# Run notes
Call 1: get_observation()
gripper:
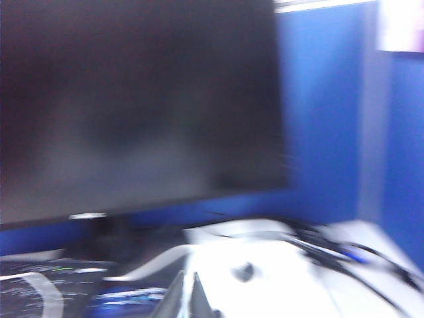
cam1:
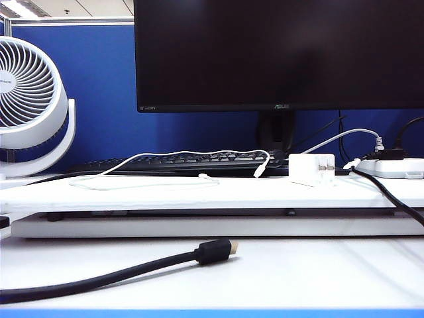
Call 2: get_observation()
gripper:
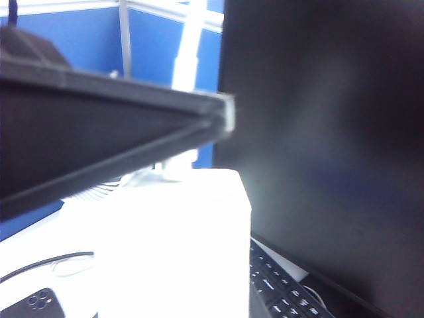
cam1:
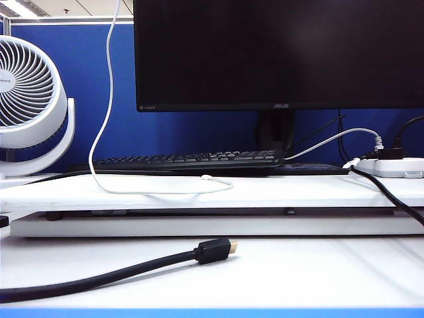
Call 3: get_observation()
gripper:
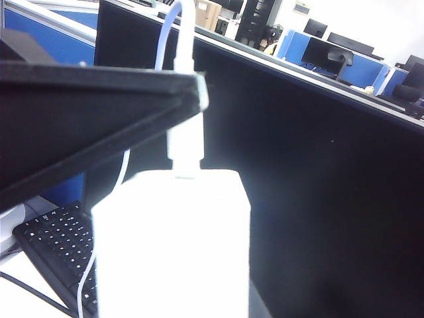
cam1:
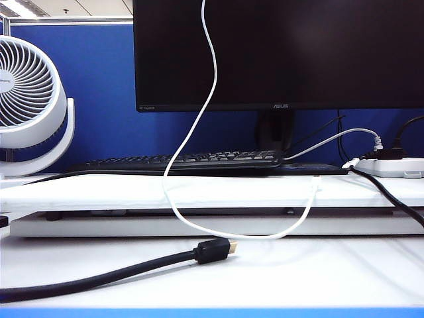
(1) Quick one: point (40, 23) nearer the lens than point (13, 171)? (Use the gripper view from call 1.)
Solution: yes
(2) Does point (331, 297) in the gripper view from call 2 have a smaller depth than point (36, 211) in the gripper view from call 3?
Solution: yes
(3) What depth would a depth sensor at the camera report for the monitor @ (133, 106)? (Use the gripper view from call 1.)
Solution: 38.8 cm
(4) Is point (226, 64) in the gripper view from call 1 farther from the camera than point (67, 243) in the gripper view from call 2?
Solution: no
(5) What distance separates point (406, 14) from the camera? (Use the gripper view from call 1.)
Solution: 42.1 cm
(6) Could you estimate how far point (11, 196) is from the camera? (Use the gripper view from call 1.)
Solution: 42.6 cm
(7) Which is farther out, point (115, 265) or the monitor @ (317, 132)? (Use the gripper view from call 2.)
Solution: the monitor @ (317, 132)
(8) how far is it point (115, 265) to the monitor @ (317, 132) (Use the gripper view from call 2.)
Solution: 29.5 cm
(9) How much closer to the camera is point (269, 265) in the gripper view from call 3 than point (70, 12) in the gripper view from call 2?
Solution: 14.0 cm
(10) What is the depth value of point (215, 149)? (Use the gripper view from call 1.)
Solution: 42.1 cm
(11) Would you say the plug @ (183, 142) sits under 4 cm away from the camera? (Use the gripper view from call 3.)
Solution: no
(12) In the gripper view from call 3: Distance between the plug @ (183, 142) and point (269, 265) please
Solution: 38.4 cm
